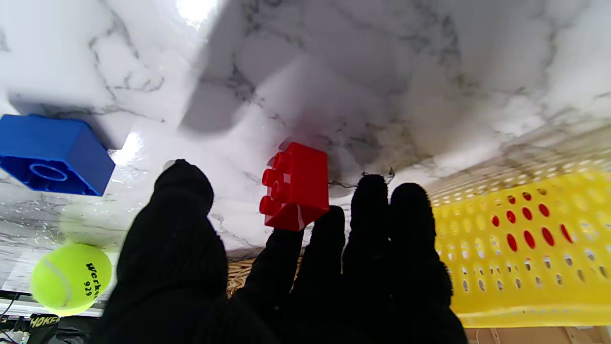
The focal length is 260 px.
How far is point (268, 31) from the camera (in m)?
0.078
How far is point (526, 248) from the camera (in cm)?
11.8
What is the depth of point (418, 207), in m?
0.105
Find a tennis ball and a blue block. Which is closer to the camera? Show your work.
Tennis ball: pixel (71, 277), depth ≈ 24.3 cm
Blue block: pixel (52, 155), depth ≈ 9.8 cm
Compare the depths: 9.8 < 24.3
Closer: blue block
